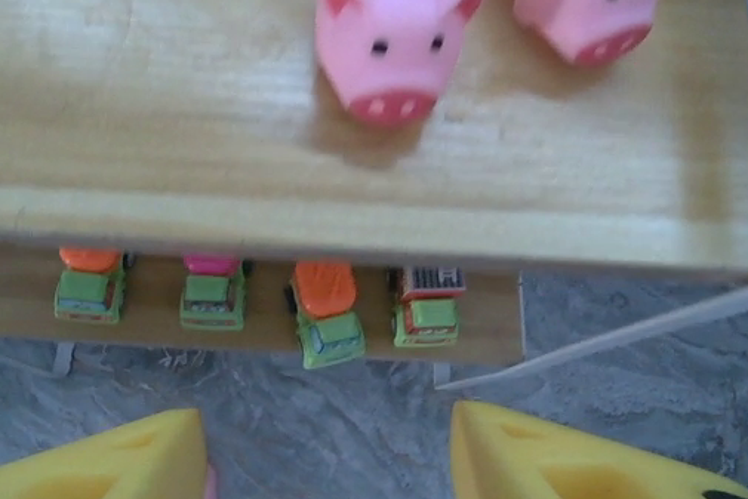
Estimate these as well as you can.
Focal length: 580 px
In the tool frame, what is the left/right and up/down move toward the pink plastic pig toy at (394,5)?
The alignment correction needed for the pink plastic pig toy at (394,5) in the tool frame is 1.3 cm right and 6.1 cm up.
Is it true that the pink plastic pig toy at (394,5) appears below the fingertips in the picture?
No.
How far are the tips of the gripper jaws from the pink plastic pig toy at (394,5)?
Around 7.6 cm to the pink plastic pig toy at (394,5).
